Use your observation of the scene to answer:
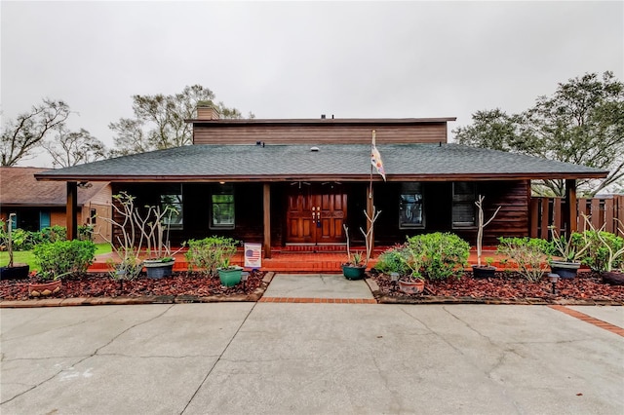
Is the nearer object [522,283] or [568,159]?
[522,283]

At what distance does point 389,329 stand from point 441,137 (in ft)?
33.1

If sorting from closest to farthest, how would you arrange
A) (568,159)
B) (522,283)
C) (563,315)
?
(563,315)
(522,283)
(568,159)

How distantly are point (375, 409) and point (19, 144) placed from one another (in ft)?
98.5

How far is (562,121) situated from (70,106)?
112 ft

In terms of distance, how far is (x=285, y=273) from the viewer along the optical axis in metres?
6.61

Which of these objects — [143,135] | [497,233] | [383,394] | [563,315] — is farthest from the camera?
[143,135]

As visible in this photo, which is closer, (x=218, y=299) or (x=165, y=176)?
(x=218, y=299)

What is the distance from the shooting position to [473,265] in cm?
627

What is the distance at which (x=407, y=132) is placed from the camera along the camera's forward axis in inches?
454

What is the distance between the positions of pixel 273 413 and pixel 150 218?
323 inches

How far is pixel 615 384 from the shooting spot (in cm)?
233

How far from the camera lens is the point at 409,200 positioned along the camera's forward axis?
28.6 feet

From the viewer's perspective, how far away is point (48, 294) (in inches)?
190

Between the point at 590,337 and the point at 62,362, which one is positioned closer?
the point at 62,362

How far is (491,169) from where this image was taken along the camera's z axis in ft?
24.0

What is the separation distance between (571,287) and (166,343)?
6.61 m

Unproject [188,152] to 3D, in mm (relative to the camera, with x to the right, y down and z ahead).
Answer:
(-4408, -1969, 10156)

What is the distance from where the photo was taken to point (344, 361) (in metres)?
2.74

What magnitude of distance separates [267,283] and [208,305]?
54.5 inches

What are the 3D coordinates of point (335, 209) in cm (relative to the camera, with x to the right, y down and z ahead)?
(73, 7, 868)

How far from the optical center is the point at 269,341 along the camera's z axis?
3195 mm

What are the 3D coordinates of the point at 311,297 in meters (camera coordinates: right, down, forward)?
(-0.01, 1.53, 4.83)
